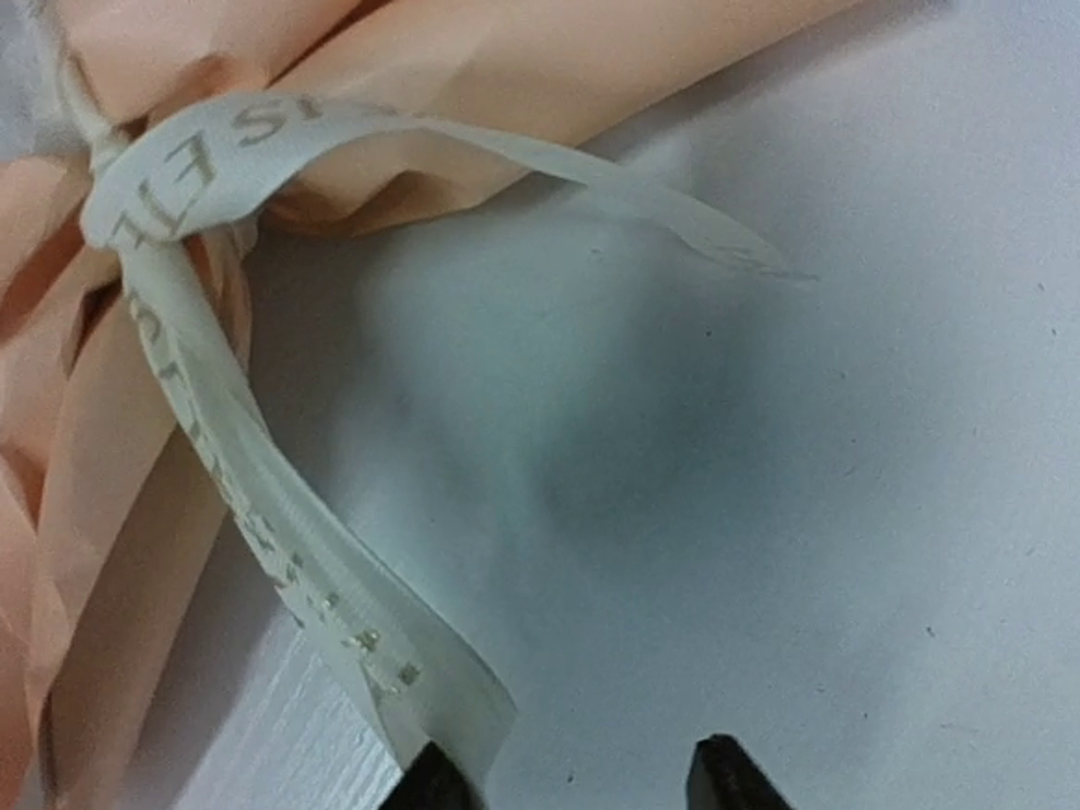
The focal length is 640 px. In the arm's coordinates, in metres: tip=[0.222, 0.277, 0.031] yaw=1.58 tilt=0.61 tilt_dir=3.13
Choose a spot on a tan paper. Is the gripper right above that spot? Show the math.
Tan paper: at (552, 69)
Spot straight below the gripper: (587, 709)
Gap right in the picture ≈ -0.006 m
Gap up in the picture ≈ 0.114 m
Picture right, in the arm's axes = (cos(yaw), sin(yaw)) = (cos(1.58), sin(1.58)) = (-0.009, 1.000)
Picture up, in the arm's axes = (-sin(yaw), cos(yaw)) = (-1.000, -0.009)
Move = gap right · picture right + gap up · picture up = -0.006 · (-0.009, 1.000) + 0.114 · (-1.000, -0.009) = (-0.114, -0.007) m
Goal = tip + move = (0.222, 0.277) + (-0.114, -0.007) = (0.108, 0.270) m
Length of the move = √((-0.114)² + (-0.007)²) = 0.114 m
Lined up (within 0.02 m)? 0.114 ≥ 0.02, so no
